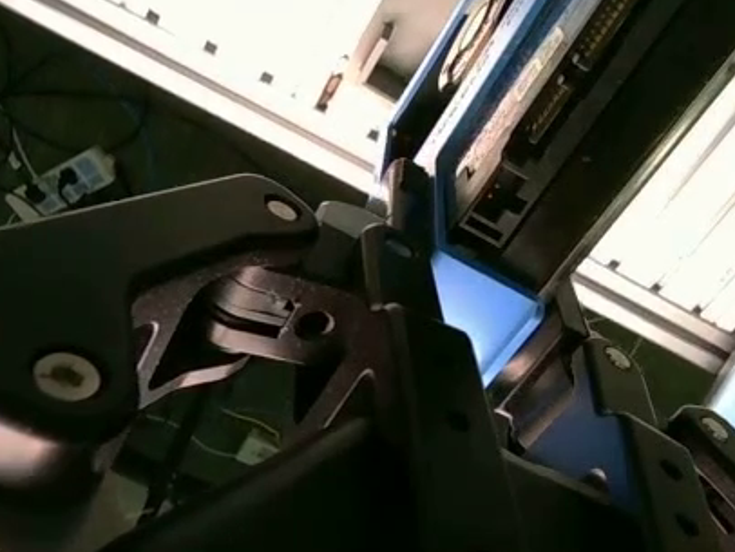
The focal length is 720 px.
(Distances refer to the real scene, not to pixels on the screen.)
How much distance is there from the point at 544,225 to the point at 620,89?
2.8 centimetres

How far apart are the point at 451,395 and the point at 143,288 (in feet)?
0.13

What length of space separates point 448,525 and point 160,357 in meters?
0.05

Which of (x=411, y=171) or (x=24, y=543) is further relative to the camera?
(x=411, y=171)

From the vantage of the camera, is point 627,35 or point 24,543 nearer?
point 24,543

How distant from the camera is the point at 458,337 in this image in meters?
0.10

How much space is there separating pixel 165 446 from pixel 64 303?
1781mm

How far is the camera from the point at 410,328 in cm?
9.5

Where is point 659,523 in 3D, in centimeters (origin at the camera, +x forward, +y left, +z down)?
(8.5, -3.6, 3.0)

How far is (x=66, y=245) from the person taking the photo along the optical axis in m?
0.09

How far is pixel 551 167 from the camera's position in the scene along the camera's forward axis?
5.07 inches

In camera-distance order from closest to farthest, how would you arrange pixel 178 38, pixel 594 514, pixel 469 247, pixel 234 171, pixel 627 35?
pixel 594 514, pixel 627 35, pixel 469 247, pixel 178 38, pixel 234 171

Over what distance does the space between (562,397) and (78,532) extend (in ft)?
0.27

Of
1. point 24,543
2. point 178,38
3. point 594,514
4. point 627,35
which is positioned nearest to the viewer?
point 24,543

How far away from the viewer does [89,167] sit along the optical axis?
1.42 meters

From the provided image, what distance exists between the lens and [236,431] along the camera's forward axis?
1.73m

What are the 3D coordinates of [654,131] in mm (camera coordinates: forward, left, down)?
(121, -50, -25)

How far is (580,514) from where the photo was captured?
0.287 feet

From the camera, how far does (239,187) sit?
11.1 cm

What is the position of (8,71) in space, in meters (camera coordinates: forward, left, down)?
(1.345, 0.657, -0.375)

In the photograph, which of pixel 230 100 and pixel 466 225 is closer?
pixel 466 225

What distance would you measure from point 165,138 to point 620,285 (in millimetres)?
1062

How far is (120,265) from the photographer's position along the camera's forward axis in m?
0.09
